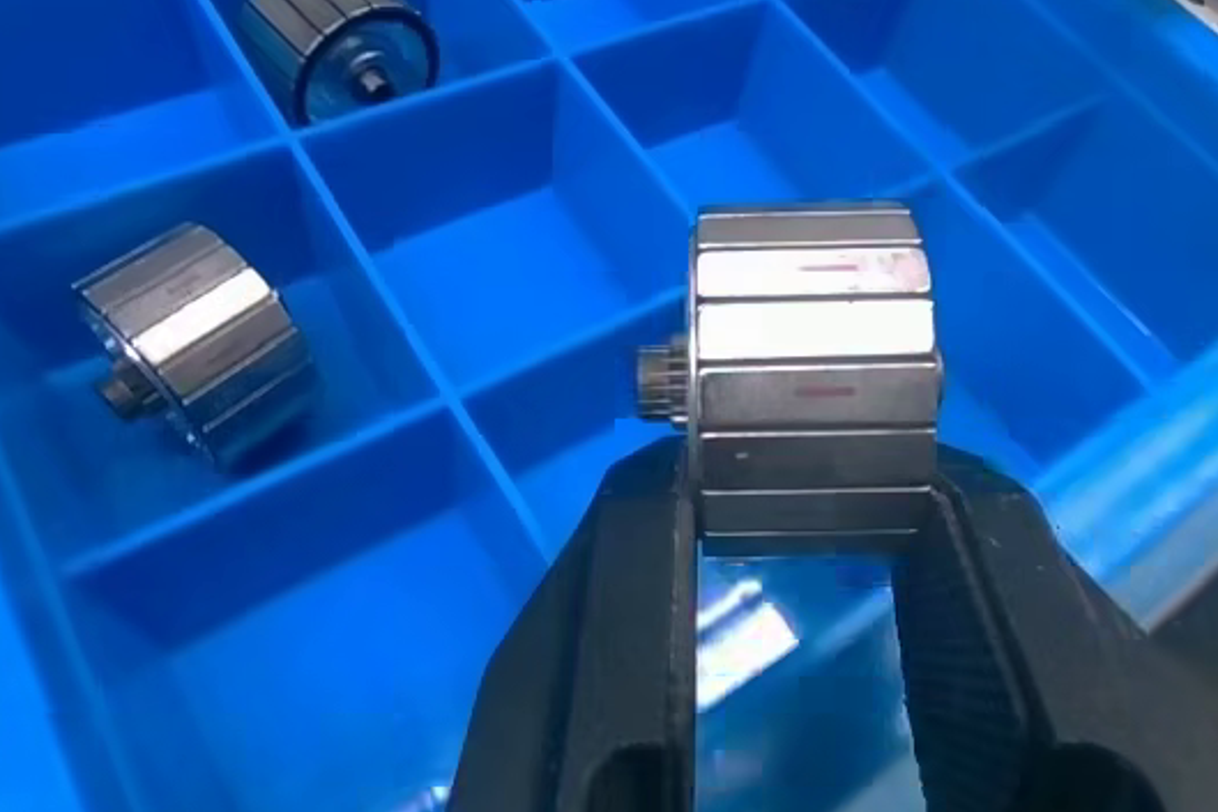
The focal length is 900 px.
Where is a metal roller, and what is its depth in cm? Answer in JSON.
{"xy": [804, 376], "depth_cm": 8.4}
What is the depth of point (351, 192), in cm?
16.6
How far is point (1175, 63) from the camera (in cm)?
17.5
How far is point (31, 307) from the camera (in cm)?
14.3
